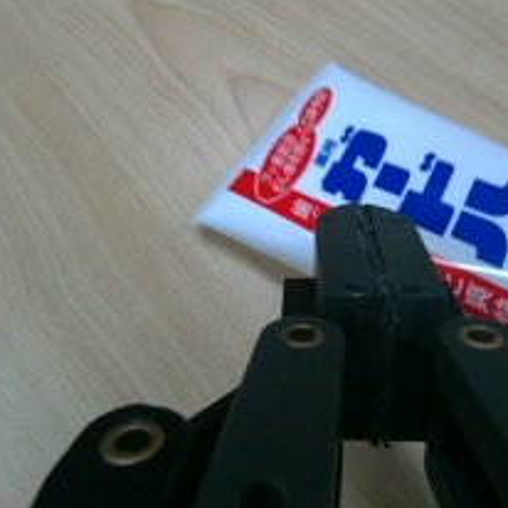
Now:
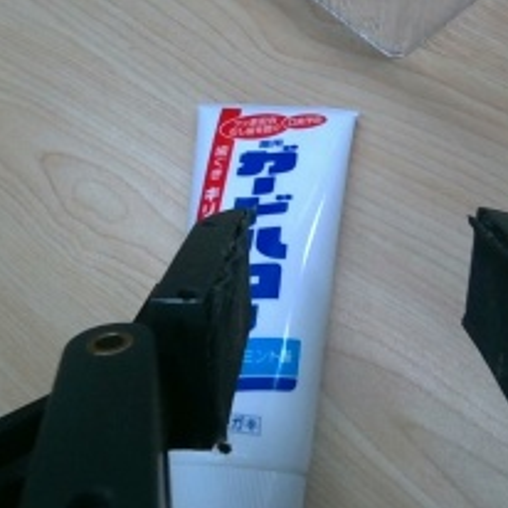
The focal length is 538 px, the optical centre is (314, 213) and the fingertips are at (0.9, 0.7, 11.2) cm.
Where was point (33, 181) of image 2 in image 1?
[219, 106]
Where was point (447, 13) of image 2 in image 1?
out of view
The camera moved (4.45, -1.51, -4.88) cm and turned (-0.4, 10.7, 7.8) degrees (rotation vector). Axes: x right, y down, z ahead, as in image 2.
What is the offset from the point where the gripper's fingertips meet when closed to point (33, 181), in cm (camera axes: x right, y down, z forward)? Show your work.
In image 1: (219, 106)
Lens distortion: small
Without the rotation = (219, 106) rotated by (0.4, -10.7, -7.8) degrees = (96, 118)
Parallax in x = 96 - 33 = 63 px
Pixels from centre = 96 - 314 = -218 px
Depth = (focal length · move right - pixels from centre · move ahead) / parallax = (538 · 4.45 - (-218) · (-4.88)) / 63 = (2394.1 - 1063.84) / 63 = 1330.26 / 63 = 21.1 cm
Right of the camera = (x - centre x) · depth / focal length = (33 - 314) · 21.1 / 538 = -11.0 cm
Down from the camera = (y - centre y) · depth / focal length = (181 - 213) · 21.1 / 538 = -1.3 cm
Offset = (right, down, depth) - fingertips = (-11.0, -1.3, 21.1) - (0.9, 0.7, 11.2) = (-11.9, -2.0, 9.9) cm
Would the fingertips close on that exact spot? no
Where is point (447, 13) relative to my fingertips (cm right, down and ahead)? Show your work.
In image 1: out of view, so can't triangulate
Depth ≈ 22.1 cm
Right of the camera = (x - centre x) · depth / focal length = (447 - 314) · 22.1 / 538 = 5.5 cm
Down from the camera = (y - centre y) · depth / focal length = (13 - 213) · 22.1 / 538 = -8.2 cm
Offset = (right, down, depth) - fingertips = (5.5, -8.2, 22.1) - (0.9, 0.7, 11.2) = (4.6, -8.9, 10.9) cm
Would the fingertips close on that exact spot? no
